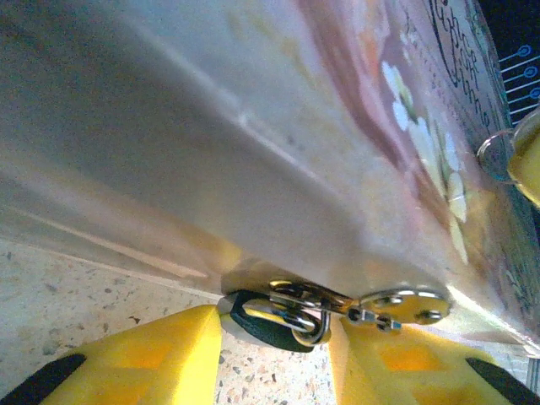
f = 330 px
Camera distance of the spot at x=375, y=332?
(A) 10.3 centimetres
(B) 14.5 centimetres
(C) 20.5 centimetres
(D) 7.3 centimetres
D
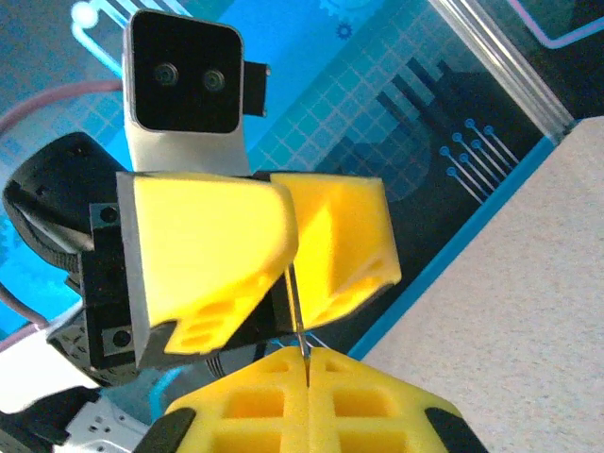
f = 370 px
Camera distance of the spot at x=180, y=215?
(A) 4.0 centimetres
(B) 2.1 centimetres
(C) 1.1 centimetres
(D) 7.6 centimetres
D
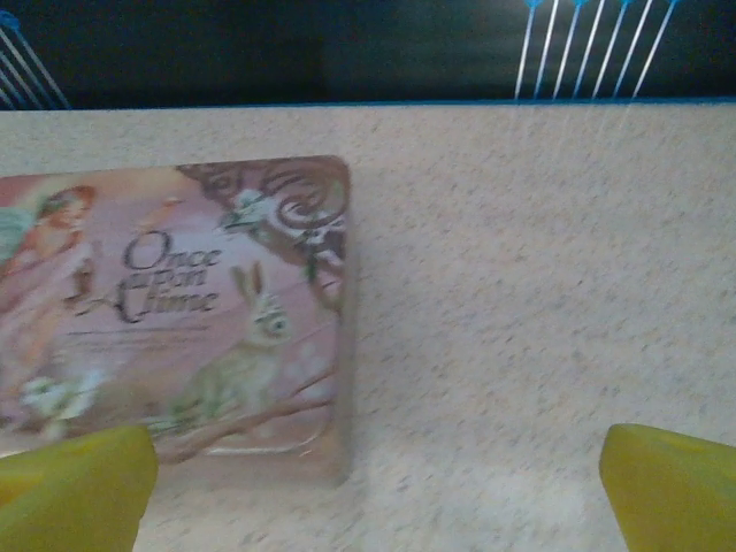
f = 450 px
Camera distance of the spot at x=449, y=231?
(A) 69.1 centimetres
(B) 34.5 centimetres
B
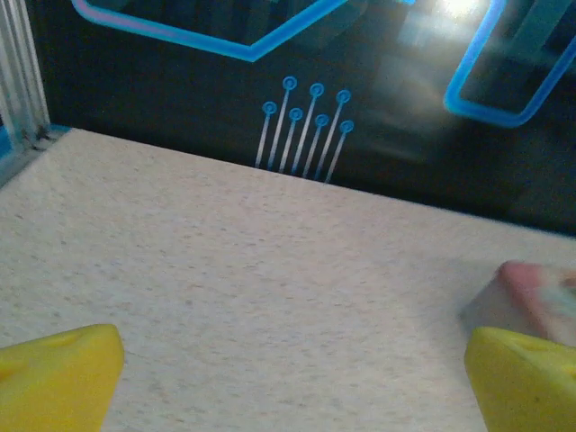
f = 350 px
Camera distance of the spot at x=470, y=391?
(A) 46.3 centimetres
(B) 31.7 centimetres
B
